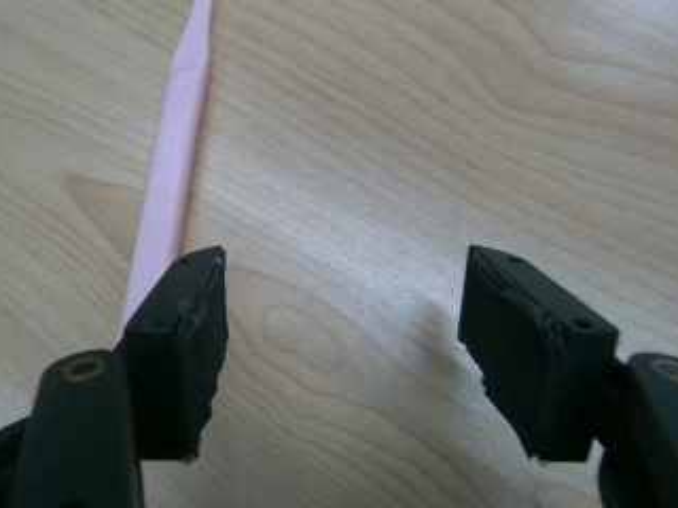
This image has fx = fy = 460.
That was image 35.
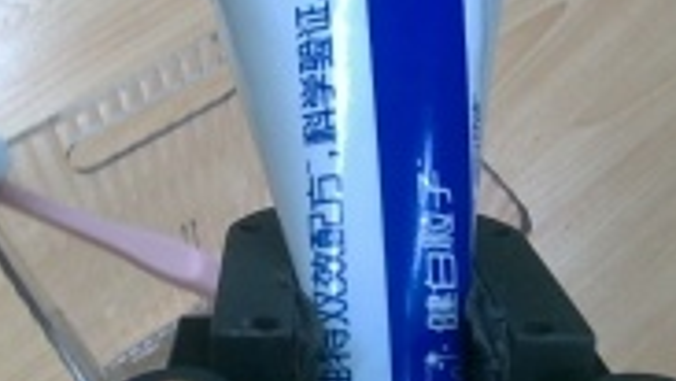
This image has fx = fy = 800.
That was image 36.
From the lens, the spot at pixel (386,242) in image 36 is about 9 centimetres away.
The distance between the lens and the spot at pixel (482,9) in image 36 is 9 centimetres.
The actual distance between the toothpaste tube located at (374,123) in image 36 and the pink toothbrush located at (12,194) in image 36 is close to 12 centimetres.
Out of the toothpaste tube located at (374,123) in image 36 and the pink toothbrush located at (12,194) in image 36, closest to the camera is the toothpaste tube.
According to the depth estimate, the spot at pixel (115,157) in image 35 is 14 centimetres from the camera.
